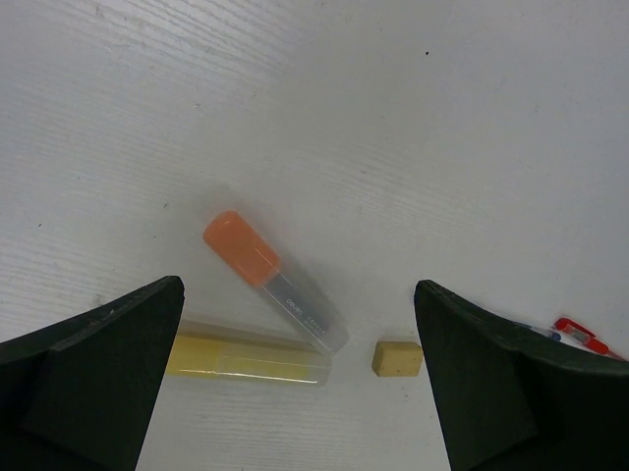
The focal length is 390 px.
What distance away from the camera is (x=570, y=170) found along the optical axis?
279mm

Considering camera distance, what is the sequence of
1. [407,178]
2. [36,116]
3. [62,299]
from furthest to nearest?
1. [407,178]
2. [62,299]
3. [36,116]

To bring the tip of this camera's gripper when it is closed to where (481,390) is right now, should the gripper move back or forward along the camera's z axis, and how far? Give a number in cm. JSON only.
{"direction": "back", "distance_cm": 5.8}

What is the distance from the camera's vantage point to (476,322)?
0.322 feet

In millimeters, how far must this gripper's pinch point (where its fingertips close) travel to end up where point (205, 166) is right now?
98

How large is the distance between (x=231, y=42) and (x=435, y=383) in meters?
0.18

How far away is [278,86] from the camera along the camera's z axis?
208 mm

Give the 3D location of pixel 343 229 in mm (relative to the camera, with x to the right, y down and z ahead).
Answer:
(21, -8, 242)

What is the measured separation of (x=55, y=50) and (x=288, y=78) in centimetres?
11.2

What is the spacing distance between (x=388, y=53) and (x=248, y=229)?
129 mm

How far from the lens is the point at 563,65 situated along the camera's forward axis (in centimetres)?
25.4

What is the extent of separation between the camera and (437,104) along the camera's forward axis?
0.776 ft

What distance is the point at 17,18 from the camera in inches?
6.72

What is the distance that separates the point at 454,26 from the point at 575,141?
12.8cm

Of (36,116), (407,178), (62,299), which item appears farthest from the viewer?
(407,178)

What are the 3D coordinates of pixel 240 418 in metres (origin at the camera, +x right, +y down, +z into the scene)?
(-0.048, 0.120, 0.258)

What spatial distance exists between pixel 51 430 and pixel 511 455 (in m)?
0.09

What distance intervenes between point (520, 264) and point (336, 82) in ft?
0.64

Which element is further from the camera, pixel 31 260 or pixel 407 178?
pixel 407 178

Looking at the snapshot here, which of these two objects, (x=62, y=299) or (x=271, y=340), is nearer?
(x=62, y=299)

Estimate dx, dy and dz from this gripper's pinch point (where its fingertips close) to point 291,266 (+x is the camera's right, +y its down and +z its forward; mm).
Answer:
(-6, -2, 89)

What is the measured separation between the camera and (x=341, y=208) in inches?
9.34

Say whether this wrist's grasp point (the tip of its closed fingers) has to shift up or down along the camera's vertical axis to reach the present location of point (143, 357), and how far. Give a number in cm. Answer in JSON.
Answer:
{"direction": "down", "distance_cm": 1.9}

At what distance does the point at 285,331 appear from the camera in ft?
0.82

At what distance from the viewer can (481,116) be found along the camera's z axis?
247mm

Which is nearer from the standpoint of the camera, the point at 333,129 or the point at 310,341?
the point at 333,129

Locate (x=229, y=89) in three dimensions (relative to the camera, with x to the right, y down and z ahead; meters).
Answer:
(-0.043, -0.080, 0.202)
